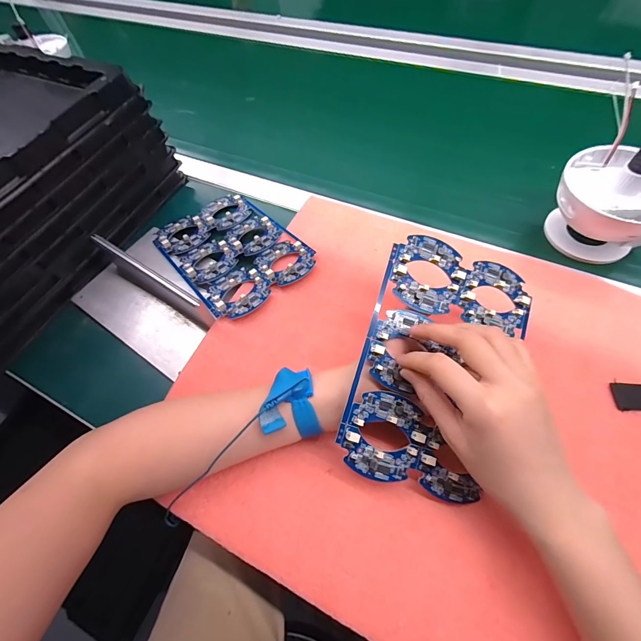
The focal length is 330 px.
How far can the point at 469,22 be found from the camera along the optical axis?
1.03 m

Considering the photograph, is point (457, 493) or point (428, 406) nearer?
point (428, 406)

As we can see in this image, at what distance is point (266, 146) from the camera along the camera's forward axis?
0.65 meters

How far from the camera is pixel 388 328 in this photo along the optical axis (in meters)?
0.27

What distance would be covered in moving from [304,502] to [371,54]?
970 millimetres

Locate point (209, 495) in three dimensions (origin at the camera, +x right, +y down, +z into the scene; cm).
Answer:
(-9.8, 15.4, 28.9)

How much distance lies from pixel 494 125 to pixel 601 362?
0.53m

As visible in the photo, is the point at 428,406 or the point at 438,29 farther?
the point at 438,29

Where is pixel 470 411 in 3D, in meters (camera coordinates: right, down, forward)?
(0.093, 0.057, 0.205)

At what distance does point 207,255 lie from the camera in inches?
16.07

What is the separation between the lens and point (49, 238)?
37.0 cm

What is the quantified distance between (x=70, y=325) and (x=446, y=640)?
0.47 m

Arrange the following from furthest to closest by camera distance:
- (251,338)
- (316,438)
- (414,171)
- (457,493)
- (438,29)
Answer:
(438,29)
(414,171)
(251,338)
(316,438)
(457,493)

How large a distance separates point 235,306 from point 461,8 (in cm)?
127.0

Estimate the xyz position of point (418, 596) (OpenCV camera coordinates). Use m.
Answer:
(0.072, 0.202, 0.242)

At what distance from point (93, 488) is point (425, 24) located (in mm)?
1473

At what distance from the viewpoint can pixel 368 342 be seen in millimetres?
268

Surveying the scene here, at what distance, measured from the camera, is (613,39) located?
1.15m

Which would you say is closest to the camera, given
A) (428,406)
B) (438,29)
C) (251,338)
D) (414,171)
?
(428,406)

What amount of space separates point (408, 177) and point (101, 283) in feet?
2.04

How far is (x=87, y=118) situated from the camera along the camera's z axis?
365 millimetres

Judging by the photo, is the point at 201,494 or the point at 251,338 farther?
the point at 251,338

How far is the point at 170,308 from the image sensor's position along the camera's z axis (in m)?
0.39
